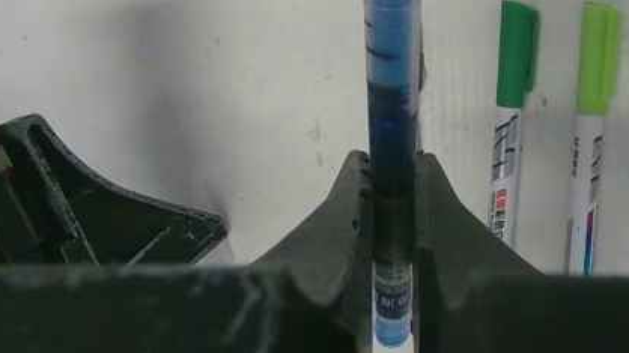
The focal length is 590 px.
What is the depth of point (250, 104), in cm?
30.8
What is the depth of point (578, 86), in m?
0.219
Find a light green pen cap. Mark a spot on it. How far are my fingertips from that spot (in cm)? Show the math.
Where the fingertips would meet: at (396, 168), depth: about 14.9 cm
Light green pen cap: at (599, 18), depth: about 21.0 cm
Ahead = object depth - fingertip depth = 21.0 - 14.9 = 6.1 cm
Right of the fingertips: about 7.2 cm
Down from the fingertips: about -4.6 cm
Total distance = sqrt(ahead^2 + right^2 + down^2) = sqrt(6.1^2 + 7.2^2 + (-4.6)^2) = 10.5 cm
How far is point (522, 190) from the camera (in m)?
0.236
